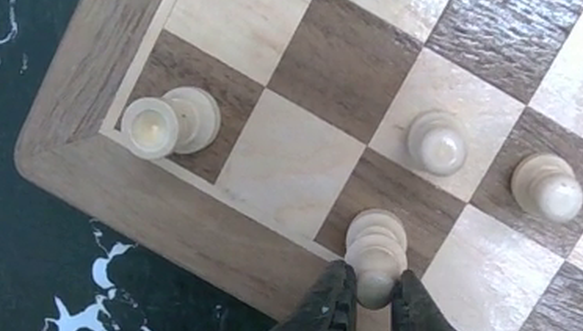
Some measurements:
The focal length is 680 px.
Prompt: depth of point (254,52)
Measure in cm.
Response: 18.0

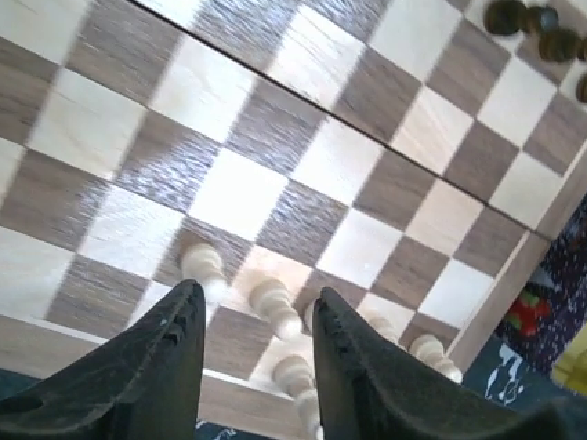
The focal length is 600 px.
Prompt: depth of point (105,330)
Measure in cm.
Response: 23.0

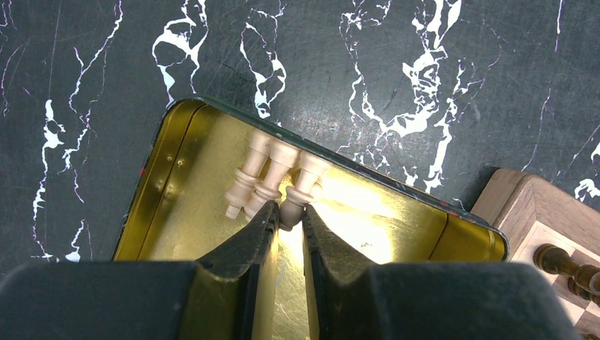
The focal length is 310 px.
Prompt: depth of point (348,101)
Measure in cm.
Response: 18.0

